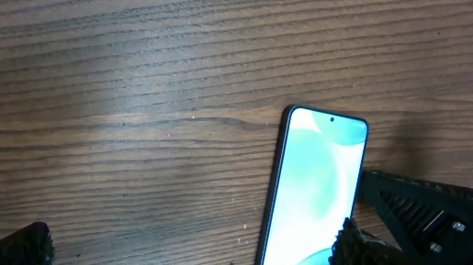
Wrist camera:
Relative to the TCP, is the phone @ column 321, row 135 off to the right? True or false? true
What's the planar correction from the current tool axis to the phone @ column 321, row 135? It's 9.0 cm to the right and 2.4 cm down.
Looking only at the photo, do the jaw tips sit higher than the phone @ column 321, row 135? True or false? False.
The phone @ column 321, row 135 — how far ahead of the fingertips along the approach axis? Around 12.4 cm to go.
